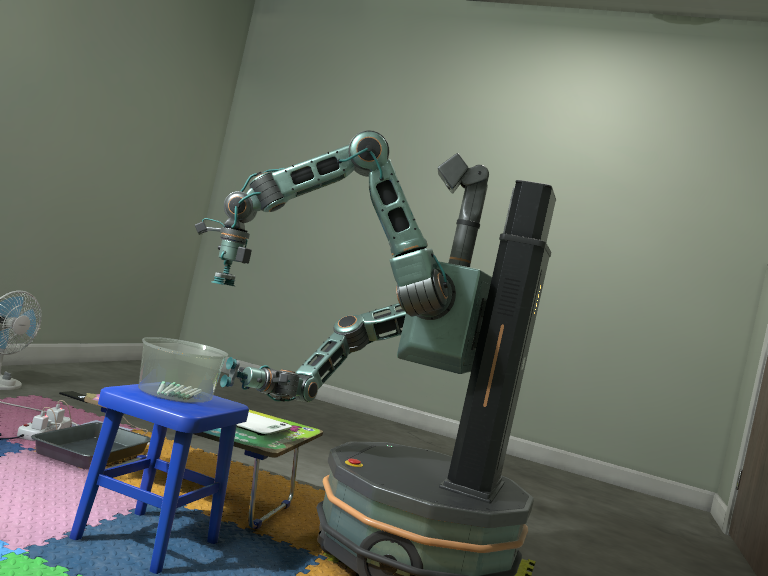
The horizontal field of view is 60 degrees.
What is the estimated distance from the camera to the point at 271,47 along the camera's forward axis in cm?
431.9

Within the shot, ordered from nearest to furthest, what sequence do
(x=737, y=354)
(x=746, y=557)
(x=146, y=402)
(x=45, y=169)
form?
(x=146, y=402) → (x=746, y=557) → (x=45, y=169) → (x=737, y=354)

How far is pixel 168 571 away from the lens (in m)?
1.482

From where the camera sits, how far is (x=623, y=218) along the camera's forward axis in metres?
3.575

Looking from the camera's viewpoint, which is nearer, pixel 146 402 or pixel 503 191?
pixel 146 402

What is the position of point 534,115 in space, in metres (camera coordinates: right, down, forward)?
(0.847, -0.971, 3.763)

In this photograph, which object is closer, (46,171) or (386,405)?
(46,171)

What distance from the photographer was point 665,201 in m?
3.517

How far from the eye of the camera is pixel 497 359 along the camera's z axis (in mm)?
1679

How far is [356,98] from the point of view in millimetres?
4107

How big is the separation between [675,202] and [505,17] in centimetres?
143.1

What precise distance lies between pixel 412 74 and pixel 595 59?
1.046 meters

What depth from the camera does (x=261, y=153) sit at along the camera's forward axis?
428.3 cm

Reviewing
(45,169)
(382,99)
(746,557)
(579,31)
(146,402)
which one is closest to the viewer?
(146,402)

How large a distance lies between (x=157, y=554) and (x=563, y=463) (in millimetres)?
2580

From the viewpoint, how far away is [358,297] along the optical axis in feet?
13.142

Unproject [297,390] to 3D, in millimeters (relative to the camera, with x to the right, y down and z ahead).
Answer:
(-242, 287, 1869)

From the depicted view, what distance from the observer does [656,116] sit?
356.2 cm

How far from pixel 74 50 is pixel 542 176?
8.052 ft

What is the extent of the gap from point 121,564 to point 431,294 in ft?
2.988

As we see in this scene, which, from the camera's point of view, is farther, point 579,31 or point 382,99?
point 382,99

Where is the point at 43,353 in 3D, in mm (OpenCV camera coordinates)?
(-1685, 324, 3307)

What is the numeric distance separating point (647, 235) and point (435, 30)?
5.645 ft
